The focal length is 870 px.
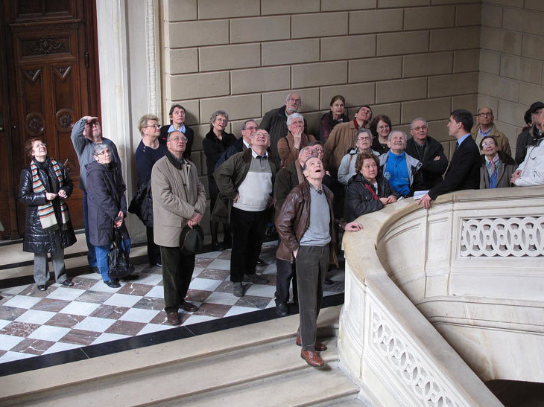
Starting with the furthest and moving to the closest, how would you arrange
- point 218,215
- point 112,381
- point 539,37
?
point 539,37, point 218,215, point 112,381

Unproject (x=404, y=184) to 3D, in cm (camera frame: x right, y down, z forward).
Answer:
(128, -19, 842)

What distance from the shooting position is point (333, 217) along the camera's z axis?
728 centimetres

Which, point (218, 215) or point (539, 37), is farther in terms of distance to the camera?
point (539, 37)

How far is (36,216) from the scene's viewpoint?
327 inches

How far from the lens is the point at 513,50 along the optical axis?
36.1ft

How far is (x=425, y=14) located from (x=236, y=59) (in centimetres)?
272

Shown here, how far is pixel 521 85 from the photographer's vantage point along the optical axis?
1092cm

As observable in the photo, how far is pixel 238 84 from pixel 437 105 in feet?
9.53

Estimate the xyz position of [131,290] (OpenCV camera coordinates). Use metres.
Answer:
(-1.37, 0.85, 8.51)

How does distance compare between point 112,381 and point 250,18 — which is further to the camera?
point 250,18

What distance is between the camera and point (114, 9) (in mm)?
9442

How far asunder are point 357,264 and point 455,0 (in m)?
5.68

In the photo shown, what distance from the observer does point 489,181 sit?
27.1 feet

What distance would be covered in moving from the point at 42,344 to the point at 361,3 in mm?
5761

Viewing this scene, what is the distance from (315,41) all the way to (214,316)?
4.03 metres

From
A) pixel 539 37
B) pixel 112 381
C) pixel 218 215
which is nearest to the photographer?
pixel 112 381

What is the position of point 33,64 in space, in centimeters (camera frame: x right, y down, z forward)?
(-259, -151, 957)

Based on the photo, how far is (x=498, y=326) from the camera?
24.6 feet

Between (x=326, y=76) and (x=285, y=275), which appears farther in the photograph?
(x=326, y=76)

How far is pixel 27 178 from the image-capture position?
324 inches

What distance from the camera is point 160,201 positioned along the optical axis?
24.9 ft

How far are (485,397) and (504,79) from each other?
6.34 meters
